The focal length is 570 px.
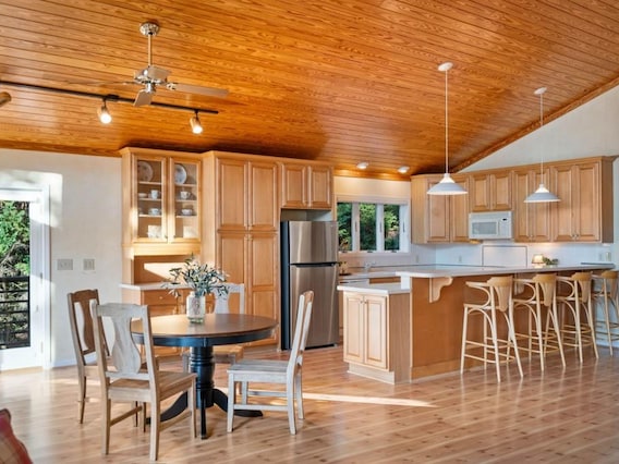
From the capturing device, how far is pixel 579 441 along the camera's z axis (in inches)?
147

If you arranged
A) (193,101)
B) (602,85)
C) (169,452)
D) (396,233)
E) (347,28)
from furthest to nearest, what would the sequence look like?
(396,233) > (602,85) > (193,101) > (347,28) > (169,452)

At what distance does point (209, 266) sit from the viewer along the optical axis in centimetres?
635

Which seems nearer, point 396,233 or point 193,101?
point 193,101

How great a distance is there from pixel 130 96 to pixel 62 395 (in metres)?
2.74

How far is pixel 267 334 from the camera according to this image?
404 cm

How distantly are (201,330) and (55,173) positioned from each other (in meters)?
3.25

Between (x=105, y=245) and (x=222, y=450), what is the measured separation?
3.48 m

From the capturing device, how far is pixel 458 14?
4.89 metres

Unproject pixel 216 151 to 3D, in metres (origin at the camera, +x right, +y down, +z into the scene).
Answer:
(-1.05, -0.90, 6.42)

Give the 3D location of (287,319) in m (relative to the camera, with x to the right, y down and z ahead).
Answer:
(-0.27, 1.06, 6.89)

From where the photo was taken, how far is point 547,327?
6.34m

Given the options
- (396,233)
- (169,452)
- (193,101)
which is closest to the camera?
(169,452)

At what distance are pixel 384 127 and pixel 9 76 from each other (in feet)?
13.5

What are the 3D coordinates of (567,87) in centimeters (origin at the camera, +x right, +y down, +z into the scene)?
(312, -175, 693)

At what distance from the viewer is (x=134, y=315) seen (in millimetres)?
3435

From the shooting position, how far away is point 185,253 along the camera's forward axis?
6599 mm

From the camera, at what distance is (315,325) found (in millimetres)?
6915

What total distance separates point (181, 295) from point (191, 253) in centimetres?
68

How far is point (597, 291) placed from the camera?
6835 mm

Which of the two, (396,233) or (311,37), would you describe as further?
(396,233)

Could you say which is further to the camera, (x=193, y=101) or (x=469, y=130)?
(x=469, y=130)

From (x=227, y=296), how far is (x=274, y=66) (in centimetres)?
211
